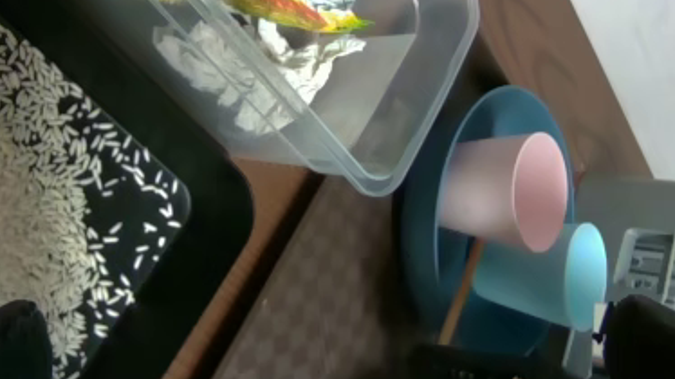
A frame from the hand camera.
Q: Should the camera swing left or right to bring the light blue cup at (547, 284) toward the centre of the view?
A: right
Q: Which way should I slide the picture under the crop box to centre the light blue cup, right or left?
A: left
